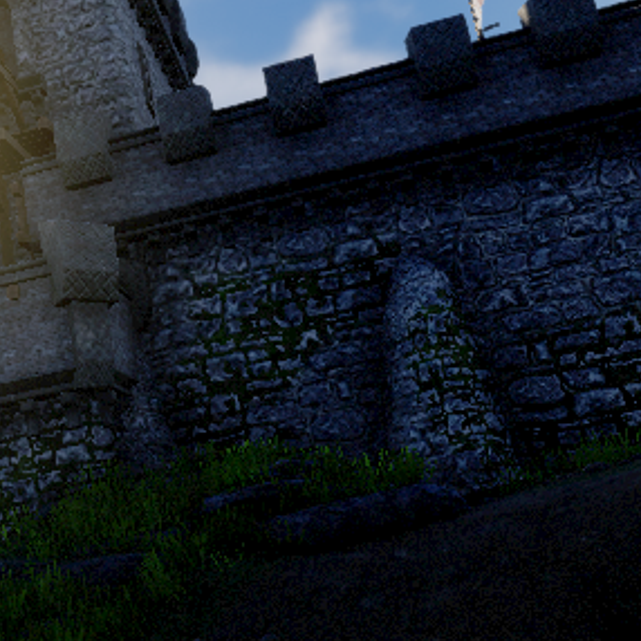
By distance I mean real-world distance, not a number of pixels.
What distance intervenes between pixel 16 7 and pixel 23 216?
9017 millimetres

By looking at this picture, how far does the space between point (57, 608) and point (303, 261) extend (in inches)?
448

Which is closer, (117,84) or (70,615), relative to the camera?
(70,615)

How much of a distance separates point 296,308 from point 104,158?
672 centimetres

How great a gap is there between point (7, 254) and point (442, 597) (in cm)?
1822

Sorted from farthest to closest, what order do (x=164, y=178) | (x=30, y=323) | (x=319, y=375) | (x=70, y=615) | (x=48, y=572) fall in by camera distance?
(x=164, y=178), (x=319, y=375), (x=30, y=323), (x=48, y=572), (x=70, y=615)

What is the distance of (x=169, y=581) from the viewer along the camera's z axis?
1057 centimetres

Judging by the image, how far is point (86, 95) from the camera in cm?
2331

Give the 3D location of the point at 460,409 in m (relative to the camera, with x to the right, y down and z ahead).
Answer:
(3.06, 2.07, 16.59)

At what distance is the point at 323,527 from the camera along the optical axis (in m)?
12.2

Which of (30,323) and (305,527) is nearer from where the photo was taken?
(305,527)

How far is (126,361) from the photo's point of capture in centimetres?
1754

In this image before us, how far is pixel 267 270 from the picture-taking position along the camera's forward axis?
1942 centimetres

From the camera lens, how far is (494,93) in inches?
774

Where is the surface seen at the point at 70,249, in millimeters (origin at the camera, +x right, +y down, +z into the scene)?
(-5708, -1561, 15892)

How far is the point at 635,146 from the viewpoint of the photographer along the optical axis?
19530mm

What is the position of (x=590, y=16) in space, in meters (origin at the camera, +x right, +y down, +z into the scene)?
(6.39, -7.26, 19.38)

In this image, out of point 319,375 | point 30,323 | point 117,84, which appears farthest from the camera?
point 117,84

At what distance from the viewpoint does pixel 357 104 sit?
783 inches

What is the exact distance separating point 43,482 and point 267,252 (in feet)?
27.5

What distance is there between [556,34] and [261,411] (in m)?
11.8

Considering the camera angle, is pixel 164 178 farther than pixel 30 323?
Yes

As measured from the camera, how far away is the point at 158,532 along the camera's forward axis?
12.3 m
